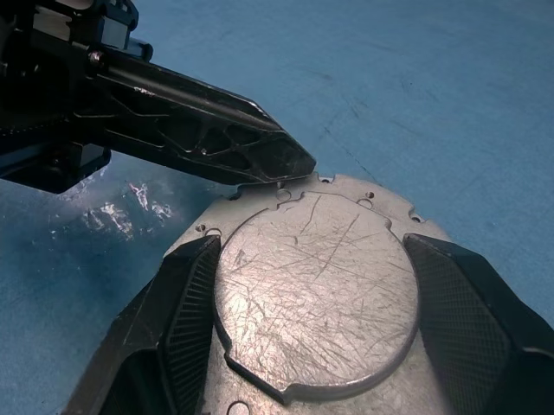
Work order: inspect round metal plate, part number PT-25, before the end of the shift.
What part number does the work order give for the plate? The work order gives the part number as PT-25.
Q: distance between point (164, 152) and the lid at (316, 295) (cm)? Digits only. 6.1
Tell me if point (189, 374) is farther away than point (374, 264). no
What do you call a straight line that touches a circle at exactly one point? A tangent
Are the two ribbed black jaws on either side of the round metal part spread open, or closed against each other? Open
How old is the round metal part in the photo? The photo can't show how old the metal part is.
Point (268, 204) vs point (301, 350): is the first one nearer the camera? no
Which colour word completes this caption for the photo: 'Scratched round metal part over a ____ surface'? Blue
